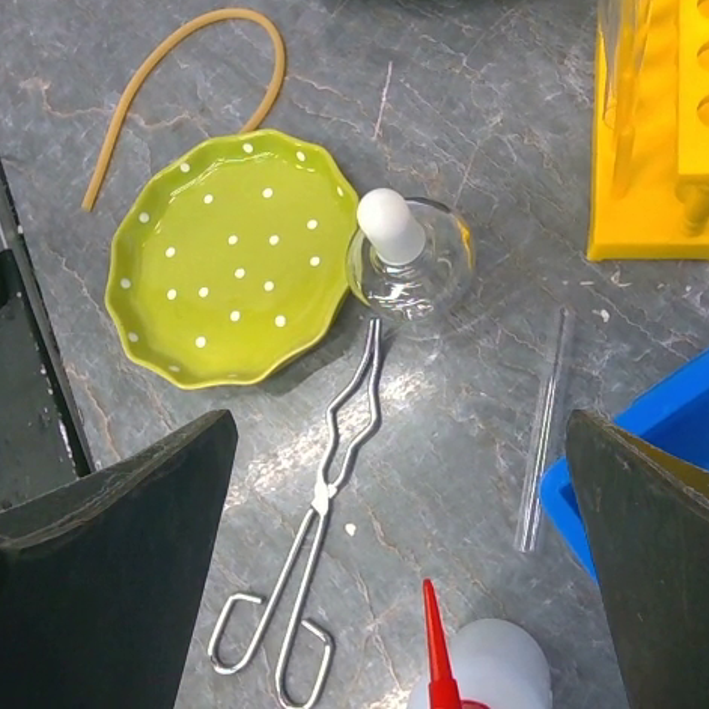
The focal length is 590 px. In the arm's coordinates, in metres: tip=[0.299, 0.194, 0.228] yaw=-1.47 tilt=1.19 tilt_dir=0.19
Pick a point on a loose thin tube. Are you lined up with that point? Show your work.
Loose thin tube: pixel (545, 431)
Going straight down, the gripper lands at: (479, 495)
Offset right in the image ≈ 0.042 m
Offset up in the image ≈ 0.036 m
Image right, in the arm's axes = (cos(yaw), sin(yaw)) = (cos(-1.47), sin(-1.47)) = (0.101, -0.995)
Image up, in the arm's axes = (-sin(yaw), cos(yaw)) = (0.995, 0.101)
Move = offset right · image right + offset up · image up = 0.042 · (0.101, -0.995) + 0.036 · (0.995, 0.101) = (0.040, -0.038) m
Goal = tip + move = (0.299, 0.194) + (0.040, -0.038) = (0.339, 0.156) m
Distance to move = √(0.040² + (-0.038)²) = 0.055 m
Lined up (within 0.02 m)? 0.055 ≥ 0.02, so no
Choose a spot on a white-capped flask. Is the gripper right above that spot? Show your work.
White-capped flask: pixel (407, 250)
Going straight down, the gripper lands at: (479, 495)
Offset right in the image ≈ -0.025 m
Offset up in the image ≈ 0.123 m
Image right, in the arm's axes = (cos(yaw), sin(yaw)) = (cos(-1.47), sin(-1.47)) = (0.101, -0.995)
Image up, in the arm's axes = (-sin(yaw), cos(yaw)) = (0.995, 0.101)
Move = offset right · image right + offset up · image up = -0.025 · (0.101, -0.995) + 0.123 · (0.995, 0.101) = (0.120, 0.037) m
Goal = tip + move = (0.299, 0.194) + (0.120, 0.037) = (0.419, 0.231) m
Distance to move = √(0.120² + 0.037²) = 0.126 m
Lined up (within 0.02 m)? 0.126 ≥ 0.02, so no
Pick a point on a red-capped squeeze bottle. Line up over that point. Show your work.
Red-capped squeeze bottle: pixel (494, 672)
Going straight down, the gripper lands at: (479, 495)
Offset right in the image ≈ 0.011 m
Offset up in the image ≈ -0.080 m
Image right, in the arm's axes = (cos(yaw), sin(yaw)) = (cos(-1.47), sin(-1.47)) = (0.101, -0.995)
Image up, in the arm's axes = (-sin(yaw), cos(yaw)) = (0.995, 0.101)
Move = offset right · image right + offset up · image up = 0.011 · (0.101, -0.995) + (-0.080) · (0.995, 0.101) = (-0.078, -0.019) m
Goal = tip + move = (0.299, 0.194) + (-0.078, -0.019) = (0.221, 0.175) m
Distance to move = √((-0.078)² + (-0.019)²) = 0.080 m
Already lined up (within 0.02 m)? 0.080 ≥ 0.02, so no
